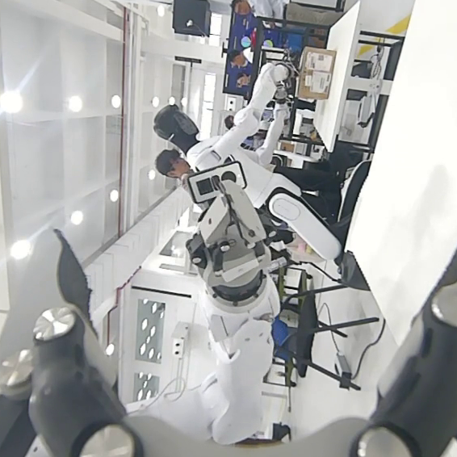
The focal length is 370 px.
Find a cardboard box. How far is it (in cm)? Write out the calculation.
Location: (319, 61)
Endpoints: (312, 99), (319, 48)
Size in the image = √((319 − 312)² + (99 − 48)²) = 51 px
Physical size ≈ 23.9 cm
Distance = focal length × physical size ÷ size in the image = 370 × 23.9 ÷ 51 = 173.4 cm
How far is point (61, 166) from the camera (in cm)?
465.3
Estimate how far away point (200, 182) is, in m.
0.406
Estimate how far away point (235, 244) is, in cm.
33.4
